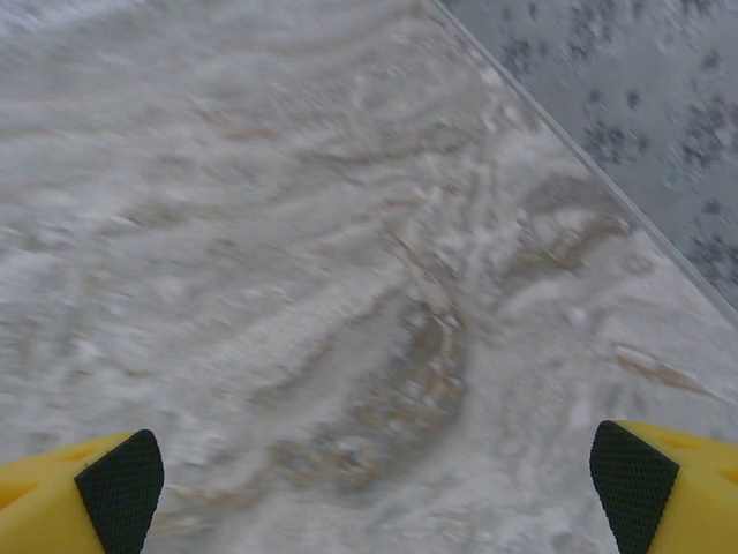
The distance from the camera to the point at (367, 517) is 195 millimeters.
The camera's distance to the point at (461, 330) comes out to 238 millimeters.
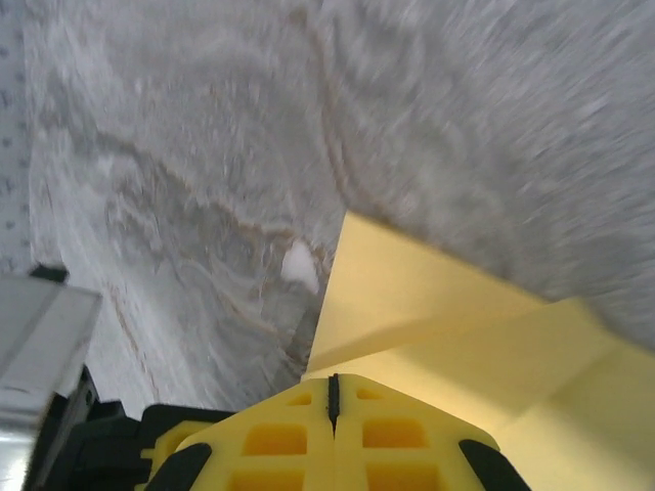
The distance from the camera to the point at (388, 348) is 120 millimeters.
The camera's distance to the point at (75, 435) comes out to 126 millimeters.
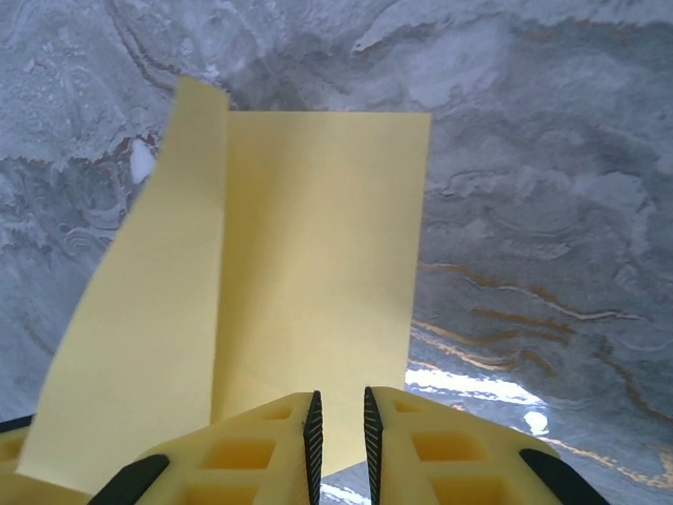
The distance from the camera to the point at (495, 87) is 89 millimeters.
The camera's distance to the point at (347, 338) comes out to 125 millimeters.
